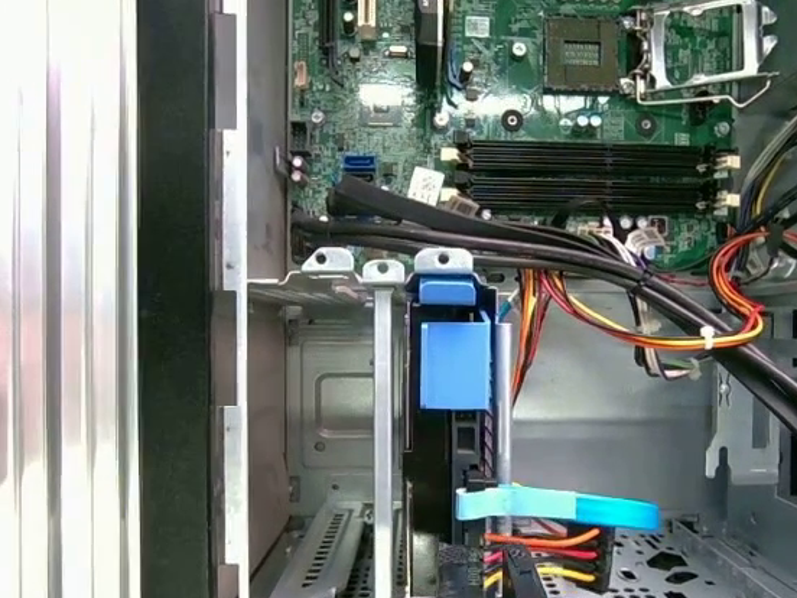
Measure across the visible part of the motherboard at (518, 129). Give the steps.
Physical size ≈ 24.2 cm
Opposite edges: (290, 129), (731, 129)
Size in pixels = 731 - 290 = 441 px
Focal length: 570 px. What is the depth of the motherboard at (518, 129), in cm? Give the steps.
Distance = focal length · physical size / size in pixels = 570 · 24.2 / 441 = 31.3 cm
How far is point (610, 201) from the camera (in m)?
0.306
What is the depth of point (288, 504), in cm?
31.0
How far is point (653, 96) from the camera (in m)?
0.312
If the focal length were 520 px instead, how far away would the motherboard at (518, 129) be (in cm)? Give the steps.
Distance = focal length · physical size / size in pixels = 520 · 24.2 / 441 = 28.5 cm
